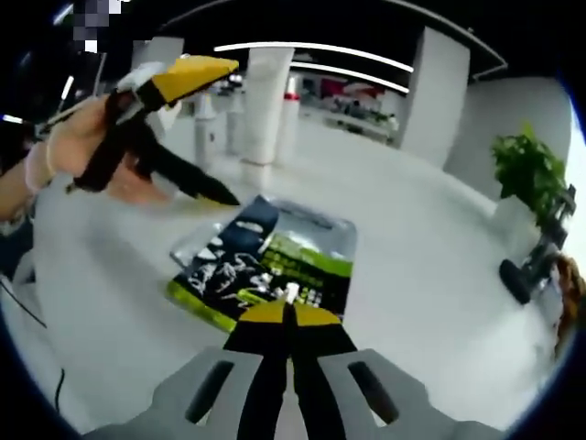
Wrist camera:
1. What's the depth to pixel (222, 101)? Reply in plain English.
The estimated depth of pixel (222, 101) from the camera is 2495 millimeters.
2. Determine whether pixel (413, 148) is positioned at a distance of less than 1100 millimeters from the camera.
No
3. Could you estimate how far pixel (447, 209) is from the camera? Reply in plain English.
Pixel (447, 209) sits 350 millimeters from the camera.
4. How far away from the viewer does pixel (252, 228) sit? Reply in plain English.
The camera depth at pixel (252, 228) is 182 millimeters.
